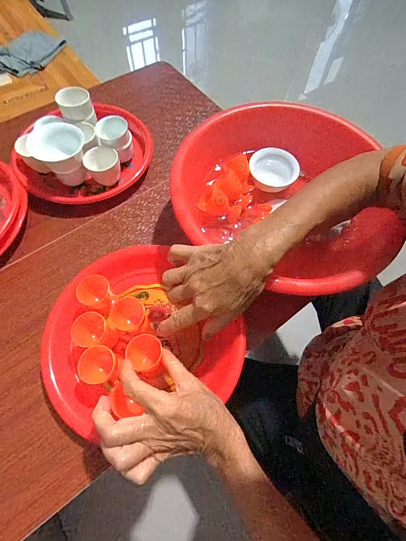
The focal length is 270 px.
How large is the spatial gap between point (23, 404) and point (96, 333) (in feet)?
0.409

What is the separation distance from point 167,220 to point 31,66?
1.927 ft

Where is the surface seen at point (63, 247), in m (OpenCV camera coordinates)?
(-0.224, -0.036, 0.434)

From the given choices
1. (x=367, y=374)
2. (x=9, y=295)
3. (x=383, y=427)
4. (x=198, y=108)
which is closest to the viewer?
(x=383, y=427)

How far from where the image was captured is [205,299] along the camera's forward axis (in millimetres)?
276

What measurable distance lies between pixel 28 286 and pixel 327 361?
0.483m

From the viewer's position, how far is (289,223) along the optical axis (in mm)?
267

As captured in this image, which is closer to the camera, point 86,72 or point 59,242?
point 59,242

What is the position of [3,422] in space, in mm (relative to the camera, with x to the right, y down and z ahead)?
(-246, 188, 333)

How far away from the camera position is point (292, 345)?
2.910 feet

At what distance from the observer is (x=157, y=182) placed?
1.618 ft

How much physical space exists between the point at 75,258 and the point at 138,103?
37.5 centimetres

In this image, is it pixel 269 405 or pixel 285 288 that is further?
pixel 269 405

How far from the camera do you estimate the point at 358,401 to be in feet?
0.931

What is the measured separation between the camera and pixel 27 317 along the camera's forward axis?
390 mm

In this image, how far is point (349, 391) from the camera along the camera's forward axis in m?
0.299

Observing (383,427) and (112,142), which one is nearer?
(383,427)

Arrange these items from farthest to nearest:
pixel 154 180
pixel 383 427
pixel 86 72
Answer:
pixel 86 72
pixel 154 180
pixel 383 427

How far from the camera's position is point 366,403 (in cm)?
27.4

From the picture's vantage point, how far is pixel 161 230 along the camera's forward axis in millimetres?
462

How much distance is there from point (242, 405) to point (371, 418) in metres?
0.276

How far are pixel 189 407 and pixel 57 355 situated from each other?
194mm

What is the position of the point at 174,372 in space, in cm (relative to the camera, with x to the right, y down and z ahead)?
(-3.2, 11.5, 30.3)
